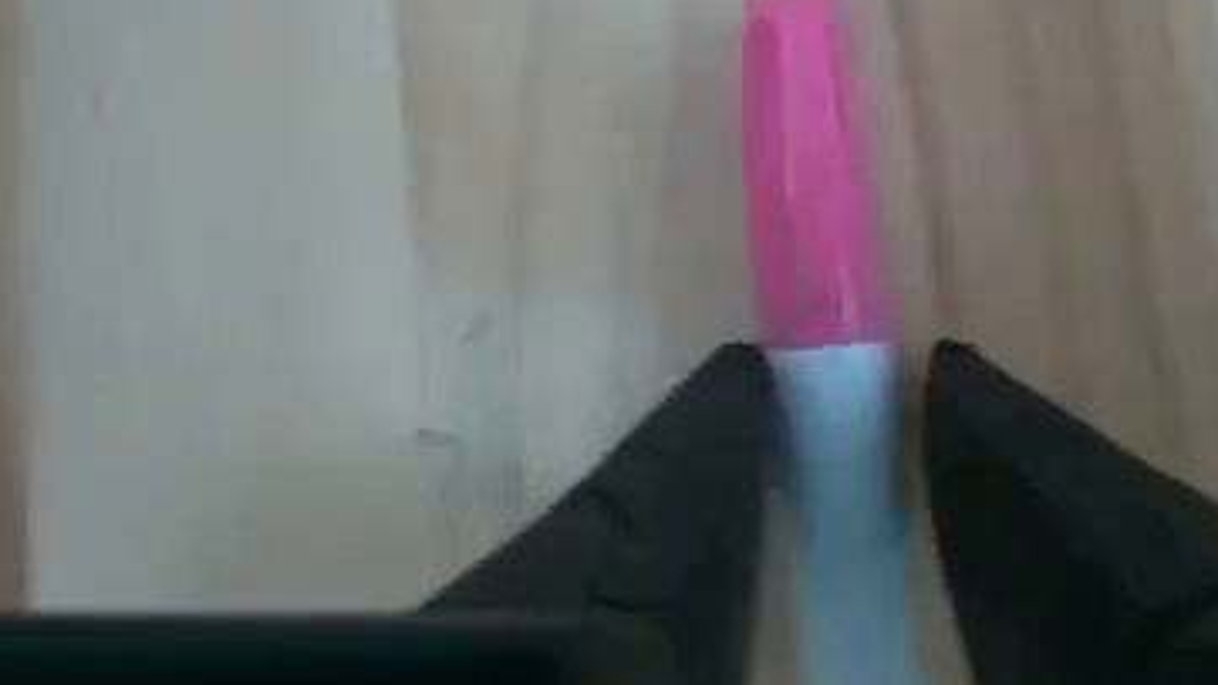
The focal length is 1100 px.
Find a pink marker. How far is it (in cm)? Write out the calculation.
Location: (804, 146)
Endpoints: (782, 399), (896, 386)
Apparent size = sqrt((896 - 782)^2 + (399 - 386)^2) = 115 px
Physical size: about 1.1 cm
Depth = focal length * physical size / apparent size = 1100 * 1.1 / 115 = 10.5 cm
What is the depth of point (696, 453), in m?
0.08
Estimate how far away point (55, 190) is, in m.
0.12
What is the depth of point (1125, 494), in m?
0.07
